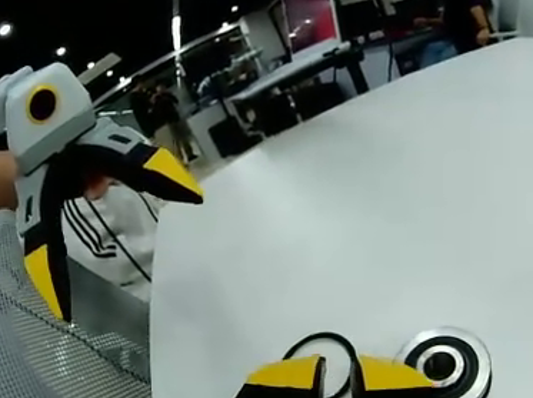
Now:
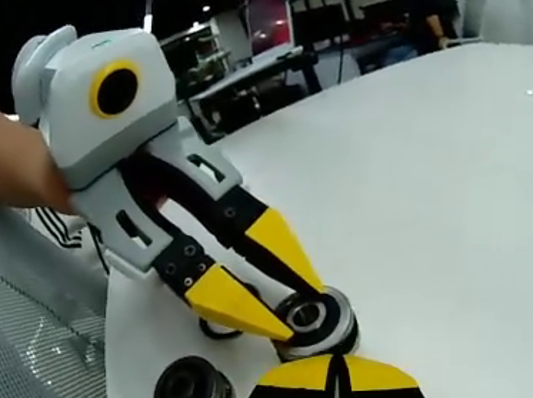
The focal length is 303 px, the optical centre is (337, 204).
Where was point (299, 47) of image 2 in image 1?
[346, 43]
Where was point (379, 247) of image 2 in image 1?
[485, 285]
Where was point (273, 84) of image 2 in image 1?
[309, 83]
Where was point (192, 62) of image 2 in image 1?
[224, 62]
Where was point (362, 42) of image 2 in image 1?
[398, 38]
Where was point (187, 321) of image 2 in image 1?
hidden
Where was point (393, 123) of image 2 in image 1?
[463, 127]
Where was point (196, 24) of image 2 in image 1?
[225, 25]
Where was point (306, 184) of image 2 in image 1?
[380, 201]
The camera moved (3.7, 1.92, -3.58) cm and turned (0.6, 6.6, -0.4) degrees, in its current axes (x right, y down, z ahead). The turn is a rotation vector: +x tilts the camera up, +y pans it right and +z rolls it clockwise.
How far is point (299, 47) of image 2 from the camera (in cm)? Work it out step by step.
Match in image 1: (346, 43)
Lens distortion: too large to triangulate
Estimated depth ≈ 61.0 cm
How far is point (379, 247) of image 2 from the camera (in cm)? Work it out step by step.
Match in image 1: (485, 285)
Lens distortion: too large to triangulate
Estimated depth ≈ 19.3 cm
